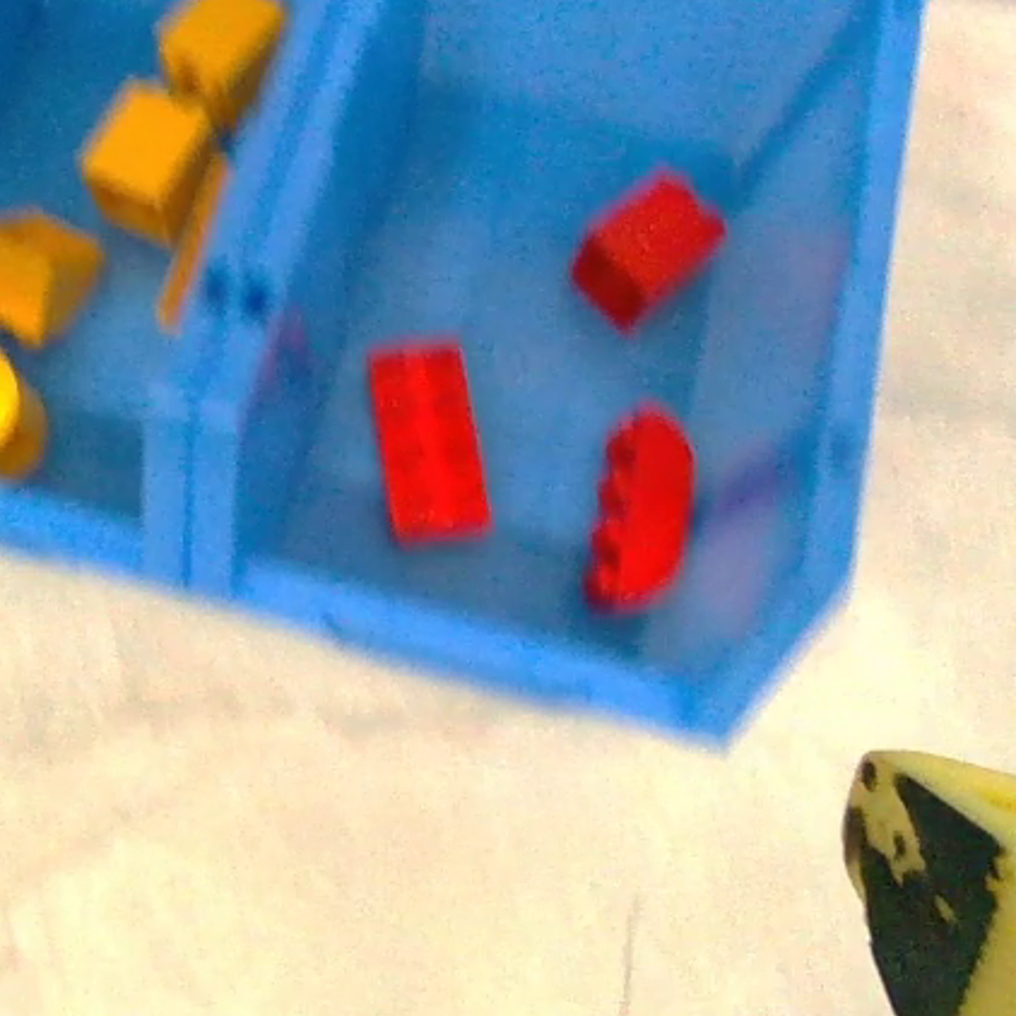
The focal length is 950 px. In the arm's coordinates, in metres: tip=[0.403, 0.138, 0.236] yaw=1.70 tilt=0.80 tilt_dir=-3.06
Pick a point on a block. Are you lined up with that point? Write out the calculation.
Block: at (222, 34)
Going straight down, the gripper lands at: (359, 789)
Error right in the picture ≈ -0.052 m
Error up in the picture ≈ 0.255 m
Picture right, in the arm's axes = (cos(yaw), sin(yaw)) = (cos(1.70), sin(1.70)) = (-0.129, 0.992)
Picture up, in the arm's axes = (-sin(yaw), cos(yaw)) = (-0.992, -0.129)
Move = error right × picture right + error up × picture up = -0.052 × (-0.129, 0.992) + 0.255 × (-0.992, -0.129) = (-0.246, -0.084) m
Target = tip + move = (0.403, 0.138) + (-0.246, -0.084) = (0.157, 0.054) m
Length of the move = √((-0.246)² + (-0.084)²) = 0.260 m
Lined up (within 0.02 m)? 0.260 ≥ 0.02, so no
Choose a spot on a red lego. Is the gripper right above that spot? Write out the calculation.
Red lego: at (420, 396)
Going straight down, the gripper lands at: (359, 789)
Error right in the picture ≈ 0.019 m
Error up in the picture ≈ 0.123 m
Picture right, in the arm's axes = (cos(yaw), sin(yaw)) = (cos(1.70), sin(1.70)) = (-0.129, 0.992)
Picture up, in the arm's axes = (-sin(yaw), cos(yaw)) = (-0.992, -0.129)
Move = error right × picture right + error up × picture up = 0.019 × (-0.129, 0.992) + 0.123 × (-0.992, -0.129) = (-0.124, 0.003) m
Target = tip + move = (0.403, 0.138) + (-0.124, 0.003) = (0.279, 0.141) m
Length of the move = √((-0.124)² + 0.003²) = 0.124 m
Lined up (within 0.02 m)? 0.124 ≥ 0.02, so no
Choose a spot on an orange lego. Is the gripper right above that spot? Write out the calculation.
Orange lego: at (34, 270)
Going straight down, the gripper lands at: (359, 789)
Error right in the picture ≈ -0.111 m
Error up in the picture ≈ 0.165 m
Picture right, in the arm's axes = (cos(yaw), sin(yaw)) = (cos(1.70), sin(1.70)) = (-0.129, 0.992)
Picture up, in the arm's axes = (-sin(yaw), cos(yaw)) = (-0.992, -0.129)
Move = error right × picture right + error up × picture up = -0.111 × (-0.129, 0.992) + 0.165 × (-0.992, -0.129) = (-0.149, -0.131) m
Target = tip + move = (0.403, 0.138) + (-0.149, -0.131) = (0.254, 0.007) m
Length of the move = √((-0.149)² + (-0.131)²) = 0.198 m
Lined up (within 0.02 m)? 0.198 ≥ 0.02, so no
